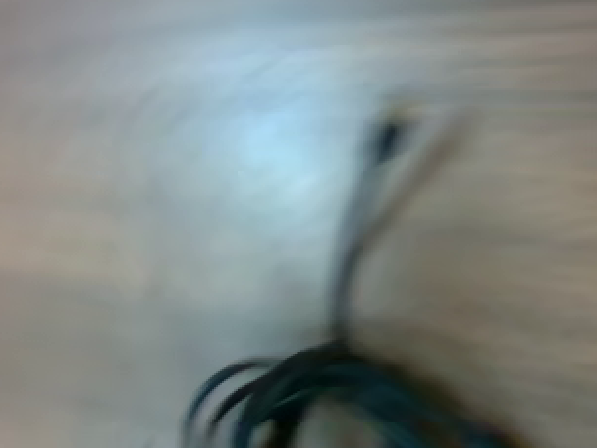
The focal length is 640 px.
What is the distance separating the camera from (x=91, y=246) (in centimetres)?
41.8

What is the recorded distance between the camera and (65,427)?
1.402 feet

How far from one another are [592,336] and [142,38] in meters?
0.304

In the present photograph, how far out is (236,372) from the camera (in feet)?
1.142

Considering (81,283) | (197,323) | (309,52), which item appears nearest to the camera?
(309,52)

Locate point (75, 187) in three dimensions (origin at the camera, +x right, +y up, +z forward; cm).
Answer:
(-14.3, 2.3, 42.9)

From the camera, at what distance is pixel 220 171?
14.19 inches

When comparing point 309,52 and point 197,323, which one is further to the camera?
point 197,323

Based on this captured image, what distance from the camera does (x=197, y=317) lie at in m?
0.366

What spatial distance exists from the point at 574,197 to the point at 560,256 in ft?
0.082

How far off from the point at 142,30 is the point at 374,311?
22.5cm

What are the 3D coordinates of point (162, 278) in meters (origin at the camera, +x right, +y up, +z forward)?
(-0.079, -0.032, 0.383)

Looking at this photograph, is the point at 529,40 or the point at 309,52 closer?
the point at 529,40

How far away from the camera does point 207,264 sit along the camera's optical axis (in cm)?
36.3

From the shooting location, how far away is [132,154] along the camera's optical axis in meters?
0.400

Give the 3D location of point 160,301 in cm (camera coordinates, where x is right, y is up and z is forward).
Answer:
(-8.1, -4.6, 38.3)

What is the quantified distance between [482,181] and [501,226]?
0.87 inches

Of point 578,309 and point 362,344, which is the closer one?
point 578,309

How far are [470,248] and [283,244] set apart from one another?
101 mm

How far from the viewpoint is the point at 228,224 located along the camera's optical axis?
14.02 inches

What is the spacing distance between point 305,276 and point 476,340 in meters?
0.095

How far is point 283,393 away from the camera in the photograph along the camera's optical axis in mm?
311

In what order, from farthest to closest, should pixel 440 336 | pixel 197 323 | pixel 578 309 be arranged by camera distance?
pixel 197 323 > pixel 440 336 > pixel 578 309
